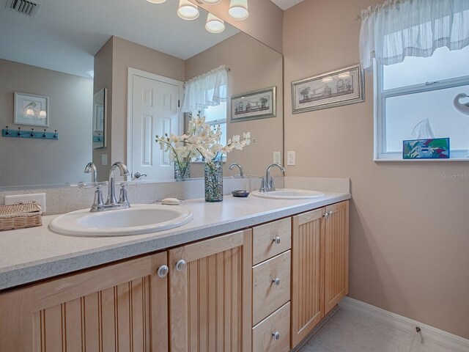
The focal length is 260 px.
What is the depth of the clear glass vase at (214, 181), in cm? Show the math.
Edge pixels: (213, 161), (213, 202)
Real span ≈ 22.9 cm
Span in pixels = 202 - 161 = 41 px
Distance from the camera = focal length · real span / span in pixels = 260 · 22.9 / 41 = 145.2 cm
